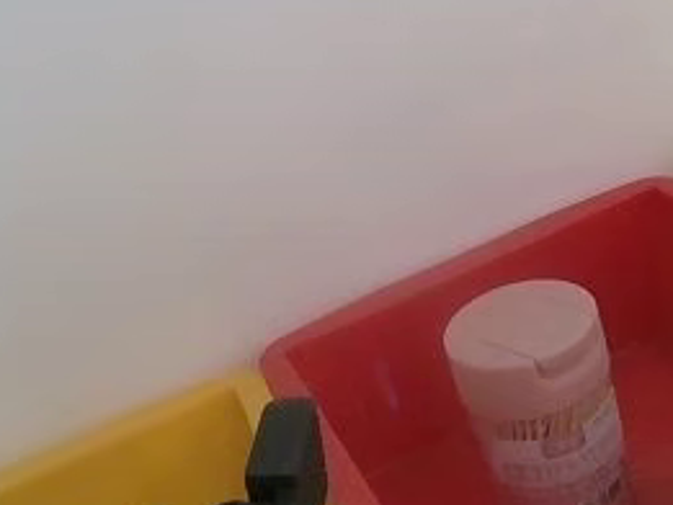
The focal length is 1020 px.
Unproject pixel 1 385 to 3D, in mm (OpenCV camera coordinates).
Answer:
(-109, 45, 354)

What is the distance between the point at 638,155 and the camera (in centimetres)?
41.8

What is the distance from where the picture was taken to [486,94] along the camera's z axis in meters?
0.387

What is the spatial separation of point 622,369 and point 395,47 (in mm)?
168

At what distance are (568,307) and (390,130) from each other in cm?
9.8

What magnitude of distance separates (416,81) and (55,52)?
0.121 m

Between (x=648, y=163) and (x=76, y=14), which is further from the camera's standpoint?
(x=648, y=163)

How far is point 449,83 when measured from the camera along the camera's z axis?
38.1 centimetres

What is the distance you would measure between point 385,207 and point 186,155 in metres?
0.075

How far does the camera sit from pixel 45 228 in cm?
34.7

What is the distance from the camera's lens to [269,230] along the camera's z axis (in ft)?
1.222

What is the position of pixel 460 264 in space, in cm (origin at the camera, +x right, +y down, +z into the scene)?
(4.9, 0.5, 39.9)

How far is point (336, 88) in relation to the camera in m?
0.367

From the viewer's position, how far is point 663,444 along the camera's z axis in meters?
0.379

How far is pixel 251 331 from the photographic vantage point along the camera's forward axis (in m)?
0.383

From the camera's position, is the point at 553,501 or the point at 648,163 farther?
the point at 648,163

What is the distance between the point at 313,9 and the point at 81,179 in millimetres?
95

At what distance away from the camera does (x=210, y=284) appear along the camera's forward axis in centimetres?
37.1

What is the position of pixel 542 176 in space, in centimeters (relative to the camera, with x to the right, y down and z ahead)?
(8.3, -3.1, 40.5)
